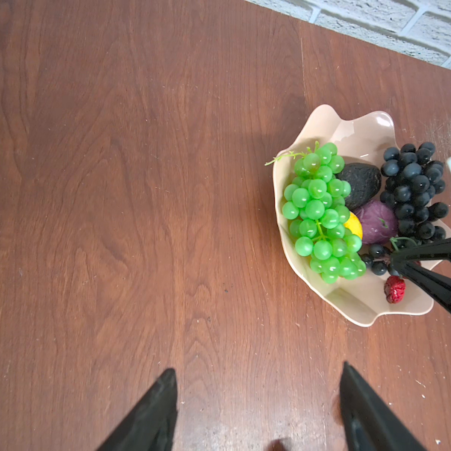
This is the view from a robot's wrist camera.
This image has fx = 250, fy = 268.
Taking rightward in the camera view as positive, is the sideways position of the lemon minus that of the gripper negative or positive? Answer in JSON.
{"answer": "positive"}

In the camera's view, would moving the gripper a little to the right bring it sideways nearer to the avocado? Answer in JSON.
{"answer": "yes"}

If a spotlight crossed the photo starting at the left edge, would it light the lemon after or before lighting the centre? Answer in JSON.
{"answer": "after"}

